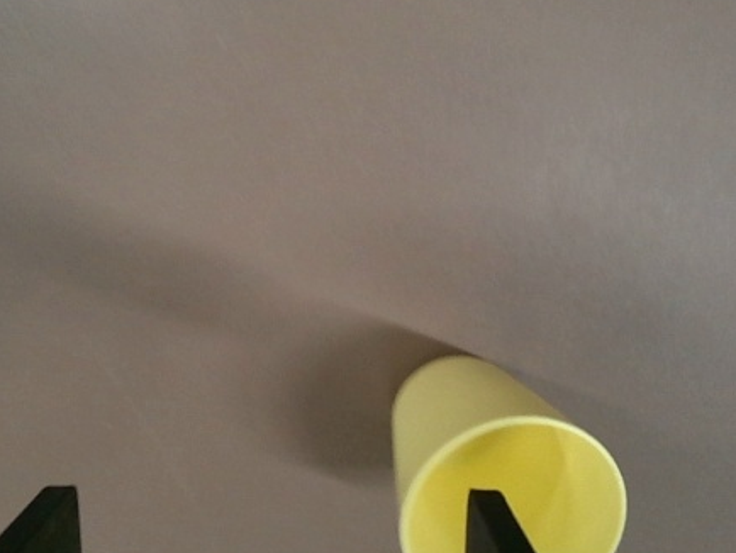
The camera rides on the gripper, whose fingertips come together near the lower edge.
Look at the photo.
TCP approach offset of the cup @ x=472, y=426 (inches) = 1.1
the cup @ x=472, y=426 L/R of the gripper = right
